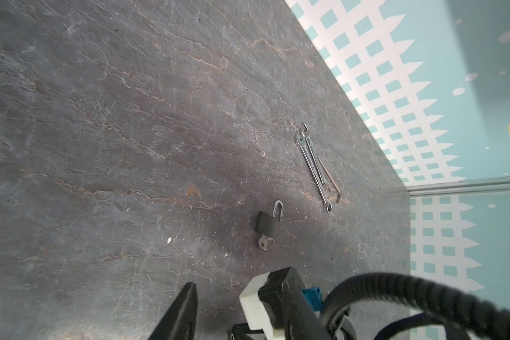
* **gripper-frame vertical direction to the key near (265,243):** down
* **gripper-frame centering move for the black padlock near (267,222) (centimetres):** right: 4.7, then down: 11.1
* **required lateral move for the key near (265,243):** right
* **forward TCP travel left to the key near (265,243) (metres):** 0.174
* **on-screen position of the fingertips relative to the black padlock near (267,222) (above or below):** below
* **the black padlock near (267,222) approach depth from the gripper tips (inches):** 7.4
